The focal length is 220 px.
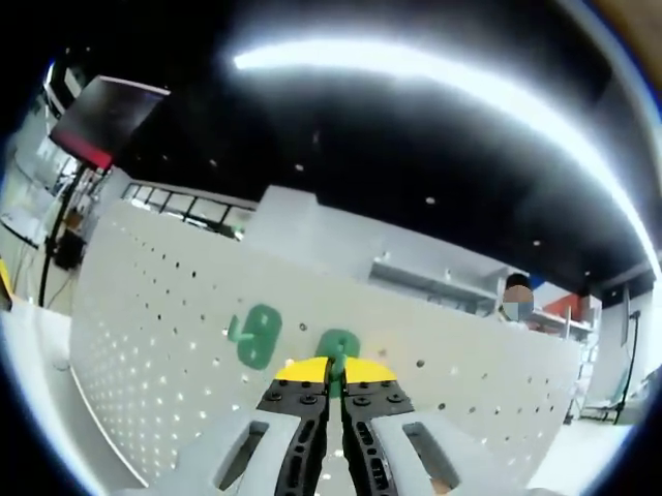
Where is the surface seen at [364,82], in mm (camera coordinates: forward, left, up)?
(1311, -234, 1364)

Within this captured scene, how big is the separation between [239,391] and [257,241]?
277.4 centimetres

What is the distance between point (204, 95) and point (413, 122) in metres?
2.293

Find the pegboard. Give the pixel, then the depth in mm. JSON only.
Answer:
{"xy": [155, 342], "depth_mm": 135}

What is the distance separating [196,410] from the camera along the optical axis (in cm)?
11.4

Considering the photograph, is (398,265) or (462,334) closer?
(462,334)

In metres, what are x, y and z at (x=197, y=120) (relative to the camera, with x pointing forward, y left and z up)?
(2.052, 1.812, 1.786)

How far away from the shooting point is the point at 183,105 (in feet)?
5.962

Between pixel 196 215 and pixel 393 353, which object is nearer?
pixel 393 353

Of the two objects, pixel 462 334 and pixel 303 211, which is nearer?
pixel 462 334

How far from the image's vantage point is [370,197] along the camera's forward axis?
2576 mm

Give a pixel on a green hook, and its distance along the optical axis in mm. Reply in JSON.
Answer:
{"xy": [339, 349], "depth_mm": 123}

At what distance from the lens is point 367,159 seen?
2.076 meters

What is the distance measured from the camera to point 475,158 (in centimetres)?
156.0

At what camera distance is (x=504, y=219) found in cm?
198.1

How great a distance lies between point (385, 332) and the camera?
12.5 centimetres

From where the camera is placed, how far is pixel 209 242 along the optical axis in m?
0.160

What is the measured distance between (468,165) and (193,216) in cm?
454.0

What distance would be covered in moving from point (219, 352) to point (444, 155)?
84.48 inches
